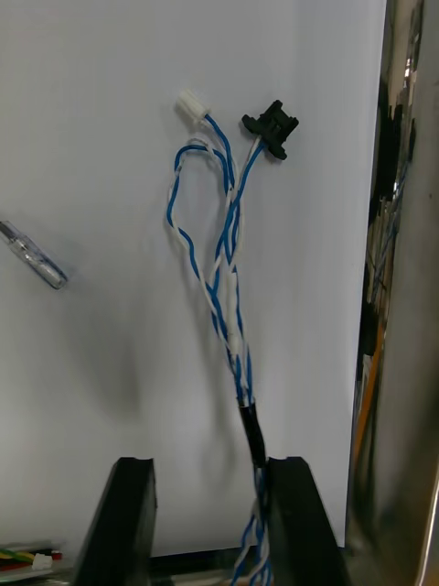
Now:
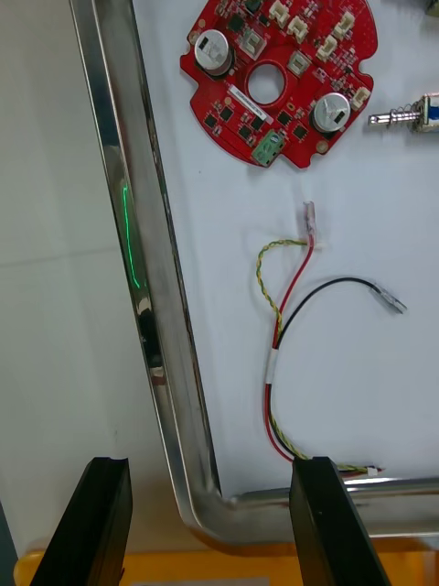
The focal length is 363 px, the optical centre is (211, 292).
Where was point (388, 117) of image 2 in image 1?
out of view
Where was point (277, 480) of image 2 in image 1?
out of view
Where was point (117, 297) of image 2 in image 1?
out of view
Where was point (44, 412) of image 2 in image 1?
out of view
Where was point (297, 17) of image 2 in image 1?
out of view
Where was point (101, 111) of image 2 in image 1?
out of view
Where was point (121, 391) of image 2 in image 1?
out of view
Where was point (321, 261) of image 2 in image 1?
out of view
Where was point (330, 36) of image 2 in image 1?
out of view
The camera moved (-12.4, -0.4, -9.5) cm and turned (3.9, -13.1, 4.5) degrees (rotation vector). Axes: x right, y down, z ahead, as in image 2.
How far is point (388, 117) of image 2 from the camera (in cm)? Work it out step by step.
Match in image 1: out of view, so can't triangulate
Depth by eye ≈ 18.2 cm
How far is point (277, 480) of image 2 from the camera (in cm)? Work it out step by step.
Match in image 1: out of view, so can't triangulate
Depth by eye ≈ 23.7 cm
